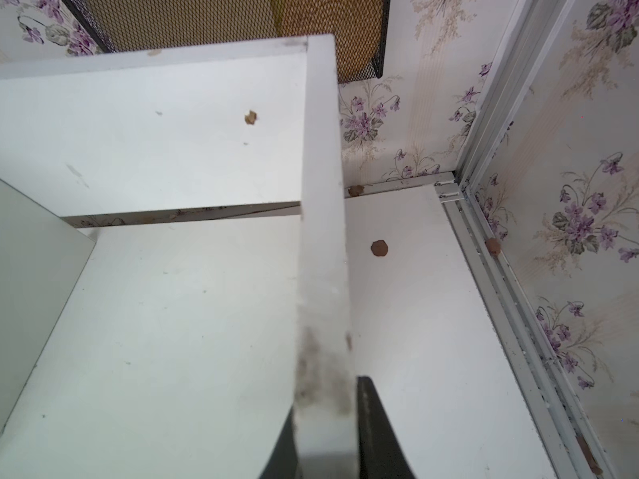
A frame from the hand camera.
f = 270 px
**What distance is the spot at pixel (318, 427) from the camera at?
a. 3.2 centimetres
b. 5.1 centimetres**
b

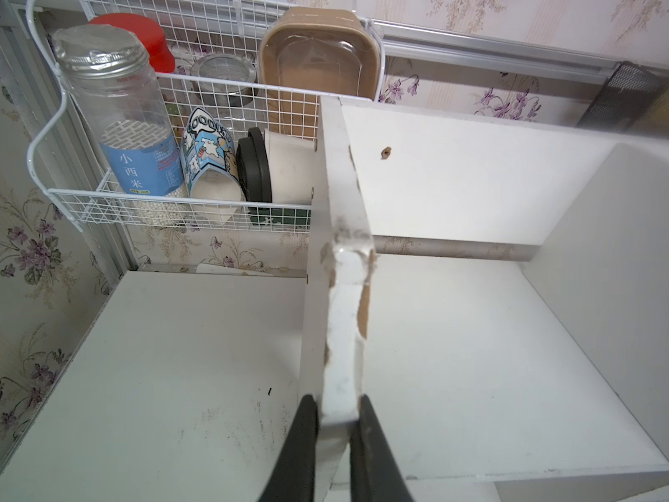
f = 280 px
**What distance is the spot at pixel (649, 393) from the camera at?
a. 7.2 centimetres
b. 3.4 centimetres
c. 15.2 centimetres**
c

